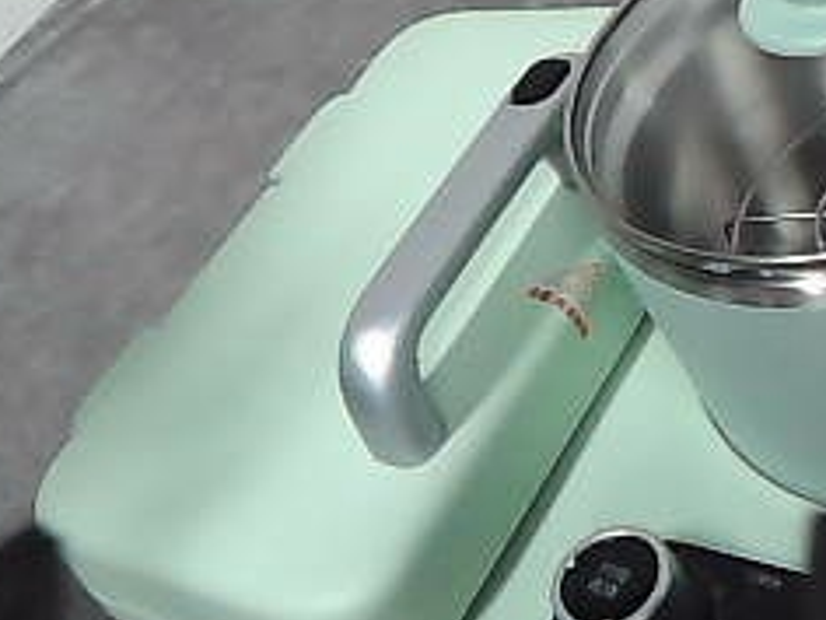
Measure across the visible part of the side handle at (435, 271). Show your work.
True size ≈ 10.8 cm
Edges: (371, 450), (493, 110)
Size in the image = sqrt((493 - 371)^2 + (450 - 110)^2) = 361 px
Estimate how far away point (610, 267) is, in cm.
46.6
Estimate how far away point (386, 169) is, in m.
0.551
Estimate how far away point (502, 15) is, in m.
0.590
